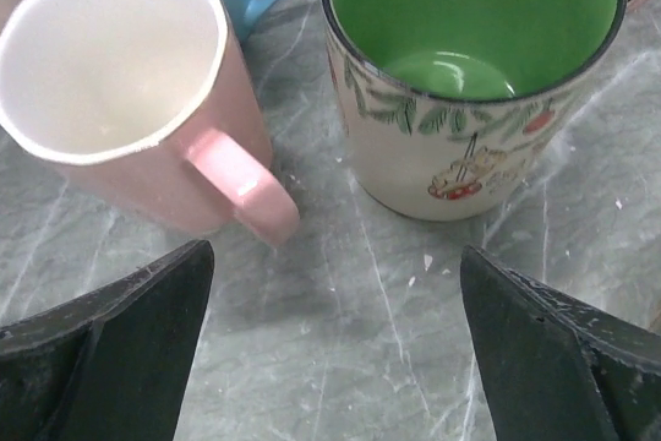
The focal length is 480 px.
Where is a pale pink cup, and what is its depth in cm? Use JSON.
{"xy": [116, 77], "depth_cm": 20.3}
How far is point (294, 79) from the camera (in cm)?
28.3
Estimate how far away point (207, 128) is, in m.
0.157
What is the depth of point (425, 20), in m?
0.238
